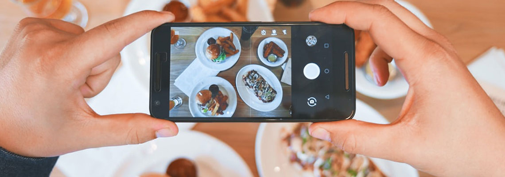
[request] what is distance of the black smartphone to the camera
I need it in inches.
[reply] Approximately 12.8 in.
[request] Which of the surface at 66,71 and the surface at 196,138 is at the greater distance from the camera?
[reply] The surface at 196,138.
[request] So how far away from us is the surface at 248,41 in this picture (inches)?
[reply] Approximately 12.8 in.
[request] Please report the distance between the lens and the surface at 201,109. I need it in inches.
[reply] Approximately 12.6 in.
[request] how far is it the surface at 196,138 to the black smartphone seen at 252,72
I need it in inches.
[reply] Approximately 4.4 in.
